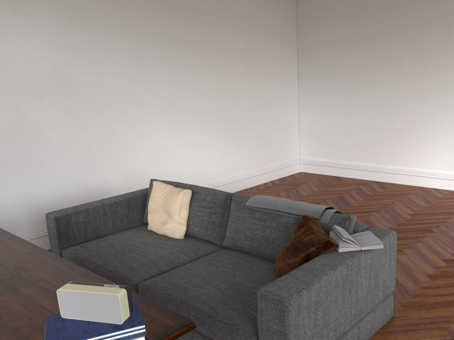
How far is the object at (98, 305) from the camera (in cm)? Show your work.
Edge pixels: (57, 299), (128, 305)
Real span ≈ 27.7 cm
Apparent span = sqrt((128 - 57)^2 + (305 - 299)^2) = 71 px
Focal length ≈ 450 px
Depth = focal length * real span / apparent span = 450 * 27.7 / 71 = 175.6 cm
